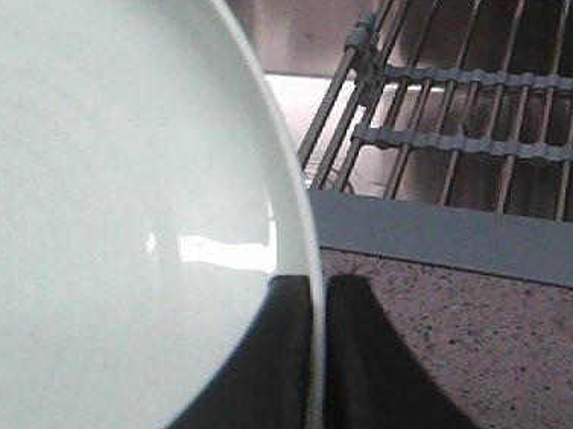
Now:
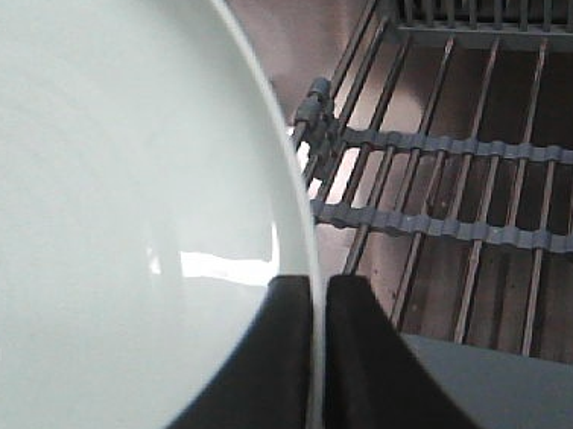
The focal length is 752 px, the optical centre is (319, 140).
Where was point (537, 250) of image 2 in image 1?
[565, 161]
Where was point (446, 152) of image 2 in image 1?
[479, 83]
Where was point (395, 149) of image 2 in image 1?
[432, 82]
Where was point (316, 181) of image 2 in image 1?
[361, 108]
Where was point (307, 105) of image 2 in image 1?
[356, 34]
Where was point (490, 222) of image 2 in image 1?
[521, 140]
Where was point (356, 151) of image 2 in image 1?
[395, 84]
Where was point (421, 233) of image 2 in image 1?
[458, 150]
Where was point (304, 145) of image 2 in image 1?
[352, 72]
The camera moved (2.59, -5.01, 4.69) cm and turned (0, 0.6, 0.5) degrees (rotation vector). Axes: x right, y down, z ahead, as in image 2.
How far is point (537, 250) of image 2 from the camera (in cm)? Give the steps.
Match in image 1: (565, 161)
Lens distortion: small
Without the rotation = (565, 161) rotated by (0, -0.6, -0.5) degrees = (556, 159)
Parallax in y = 159 - 250 = -91 px
Pixels from centre = 159 - 140 = 19 px
Depth = (focal length · move down - pixels from centre · move ahead) / parallax = (752 · (-5.01) - 19 · 4.69) / (-91) = (-3767.52 - 89.11) / (-91) = -3856.63 / (-91) = 42.4 cm
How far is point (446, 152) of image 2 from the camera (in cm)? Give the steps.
Match in image 1: (479, 83)
Lens distortion: small
Without the rotation = (479, 83) rotated by (0, -0.6, -0.5) degrees = (470, 82)
Parallax in y = 82 - 152 = -70 px
Pixels from centre = 82 - 140 = -58 px
Depth = (focal length · move down - pixels from centre · move ahead) / parallax = (752 · (-5.01) - (-58) · 4.69) / (-70) = (-3767.52 - (-272.02)) / (-70) = -3495.5 / (-70) = 49.9 cm
